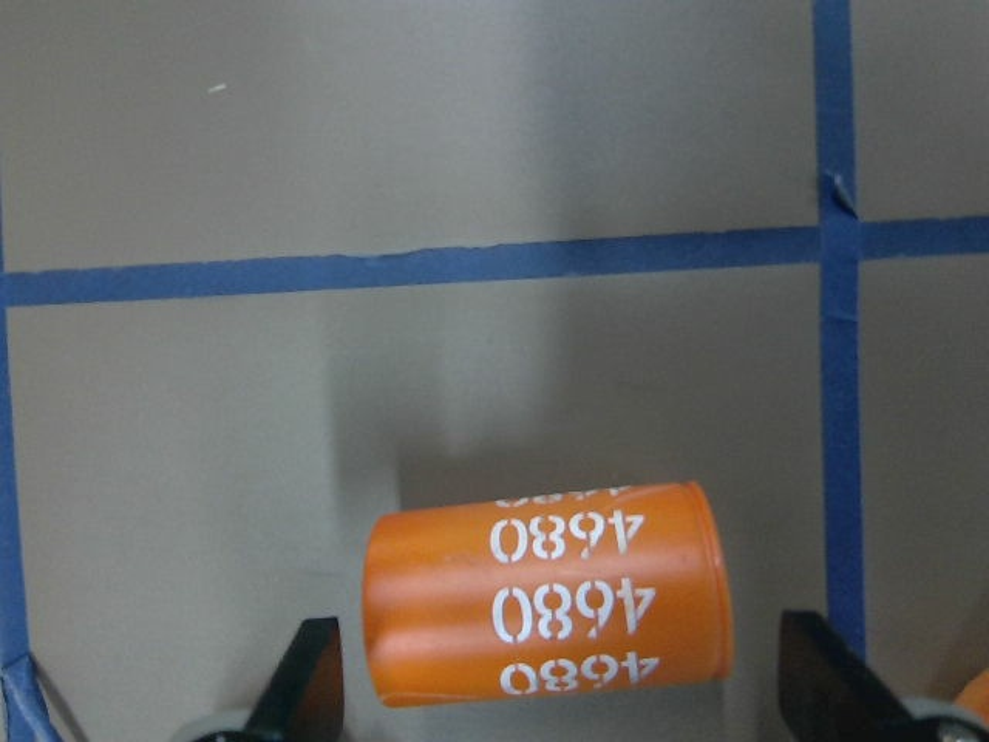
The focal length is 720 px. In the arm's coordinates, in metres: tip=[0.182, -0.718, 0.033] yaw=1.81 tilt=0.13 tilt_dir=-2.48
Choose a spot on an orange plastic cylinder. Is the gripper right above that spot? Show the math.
Orange plastic cylinder: pixel (572, 591)
Going straight down, the gripper lands at: (554, 630)
Gap right in the picture ≈ 0.004 m
Gap up in the picture ≈ 0.009 m
Picture right, in the arm's axes = (cos(yaw), sin(yaw)) = (cos(1.81), sin(1.81)) = (-0.237, 0.972)
Picture up, in the arm's axes = (-sin(yaw), cos(yaw)) = (-0.972, -0.237)
Move = gap right × picture right + gap up × picture up = 0.004 × (-0.237, 0.972) + 0.009 × (-0.972, -0.237) = (-0.010, 0.002) m
Target = tip + move = (0.182, -0.718) + (-0.010, 0.002) = (0.172, -0.716) m
Distance to move = √((-0.010)² + 0.002²) = 0.010 m
Lined up (within 0.02 m)? 0.010 < 0.02, so yes
